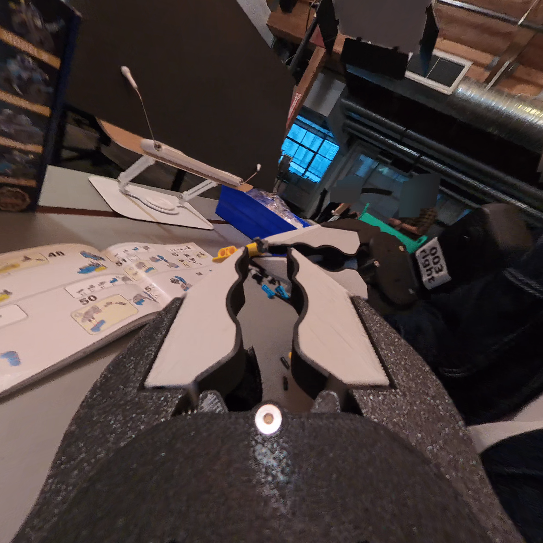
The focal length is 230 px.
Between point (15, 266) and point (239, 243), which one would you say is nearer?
point (15, 266)

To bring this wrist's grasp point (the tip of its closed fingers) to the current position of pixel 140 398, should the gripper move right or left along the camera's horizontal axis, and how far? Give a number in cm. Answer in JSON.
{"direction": "left", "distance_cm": 3.4}

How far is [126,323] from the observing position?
0.675ft

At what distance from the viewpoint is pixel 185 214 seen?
1.790ft

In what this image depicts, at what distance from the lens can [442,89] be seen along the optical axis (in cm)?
266.0

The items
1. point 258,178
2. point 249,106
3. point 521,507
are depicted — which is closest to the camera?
point 521,507

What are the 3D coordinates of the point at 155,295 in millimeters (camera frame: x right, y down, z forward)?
(-139, 29, 273)

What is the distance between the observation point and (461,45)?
9.690ft

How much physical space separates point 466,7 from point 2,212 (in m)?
3.689

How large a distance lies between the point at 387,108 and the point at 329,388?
5.963 meters

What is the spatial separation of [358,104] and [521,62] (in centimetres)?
260.7

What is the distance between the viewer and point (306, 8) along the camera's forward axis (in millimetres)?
3671

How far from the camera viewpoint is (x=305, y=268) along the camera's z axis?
11.1 centimetres

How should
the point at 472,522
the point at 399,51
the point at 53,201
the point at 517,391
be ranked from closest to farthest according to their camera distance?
the point at 472,522 → the point at 517,391 → the point at 53,201 → the point at 399,51

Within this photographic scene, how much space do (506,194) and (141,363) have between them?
6.031 metres

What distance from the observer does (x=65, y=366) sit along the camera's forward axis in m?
0.173

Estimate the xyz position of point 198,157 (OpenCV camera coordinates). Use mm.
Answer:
(-134, -210, 420)

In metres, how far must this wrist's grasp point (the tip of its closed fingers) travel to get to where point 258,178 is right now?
0.472

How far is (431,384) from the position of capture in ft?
0.206

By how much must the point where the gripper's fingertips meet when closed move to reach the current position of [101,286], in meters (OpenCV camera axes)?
(-0.167, 0.029, 0.072)

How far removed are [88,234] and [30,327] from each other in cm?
18.4

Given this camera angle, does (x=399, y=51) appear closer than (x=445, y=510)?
No

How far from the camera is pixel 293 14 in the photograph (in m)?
3.775

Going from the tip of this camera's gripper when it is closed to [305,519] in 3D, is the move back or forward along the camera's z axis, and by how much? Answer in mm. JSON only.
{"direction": "back", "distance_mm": 114}

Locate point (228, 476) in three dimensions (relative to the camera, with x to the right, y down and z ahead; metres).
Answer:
(-0.008, 0.039, 0.043)

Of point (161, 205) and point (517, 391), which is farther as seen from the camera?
point (161, 205)

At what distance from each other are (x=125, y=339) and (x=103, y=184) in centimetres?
39.4
